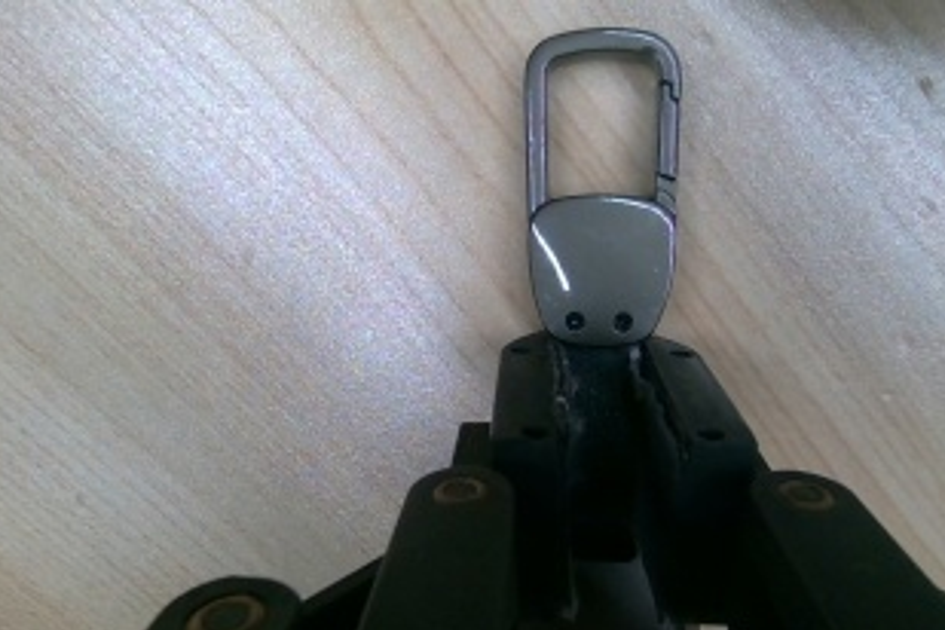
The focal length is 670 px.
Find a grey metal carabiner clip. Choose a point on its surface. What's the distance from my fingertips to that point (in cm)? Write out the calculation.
Where the fingertips would meet: pixel (592, 405), depth: about 11.2 cm
Grey metal carabiner clip: pixel (600, 237), depth: about 8.1 cm
Forward = object depth - fingertip depth = 8.1 - 11.2 = -3.1 cm
Right of the fingertips: about -0.1 cm
Down from the fingertips: about -2.2 cm
Distance = sqrt(forward^2 + right^2 + down^2) = sqrt((-3.1)^2 + (-0.1)^2 + (-2.2)^2) = 3.8 cm
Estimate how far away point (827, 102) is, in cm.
9.7
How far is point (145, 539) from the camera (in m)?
0.12
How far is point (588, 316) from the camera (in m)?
0.08
